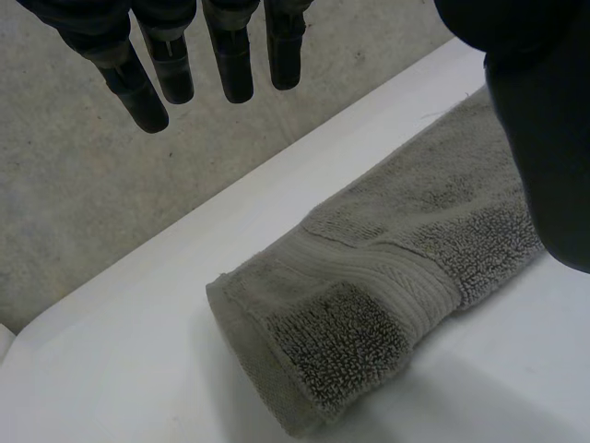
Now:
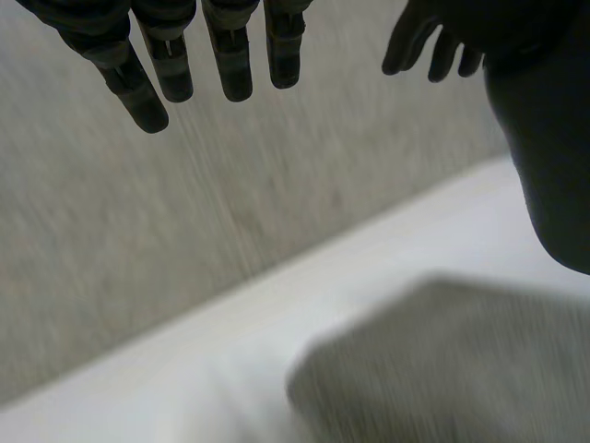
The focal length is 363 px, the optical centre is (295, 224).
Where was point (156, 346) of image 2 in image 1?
[227, 198]
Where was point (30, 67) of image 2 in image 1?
out of view
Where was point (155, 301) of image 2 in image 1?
[215, 166]
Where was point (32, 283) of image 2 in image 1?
[112, 158]
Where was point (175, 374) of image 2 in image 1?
[257, 202]
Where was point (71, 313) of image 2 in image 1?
[148, 182]
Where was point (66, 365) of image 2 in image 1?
[154, 227]
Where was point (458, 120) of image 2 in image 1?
out of view
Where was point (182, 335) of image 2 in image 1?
[247, 186]
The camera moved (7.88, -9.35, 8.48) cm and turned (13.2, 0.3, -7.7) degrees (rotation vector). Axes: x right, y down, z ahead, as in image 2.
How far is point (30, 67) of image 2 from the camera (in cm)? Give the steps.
In image 1: out of view, so can't triangulate
Depth ≈ 48.4 cm
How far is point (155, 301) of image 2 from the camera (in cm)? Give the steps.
In image 1: (215, 166)
Lens distortion: small
Corrected for the turn = (215, 166) rotated by (-13.2, -0.3, 7.7) degrees = (217, 240)
Disparity in x = 217 − 155 = 62 px
Pixels from centre = 217 − 295 = -78 px
Depth = (focal length × move right − pixels from centre × move ahead) / disparity = (363 × 7.88 − (-78) × 8.48) / 62 = (2860.44 − (-661.44)) / 62 = 3521.88 / 62 = 56.8 cm
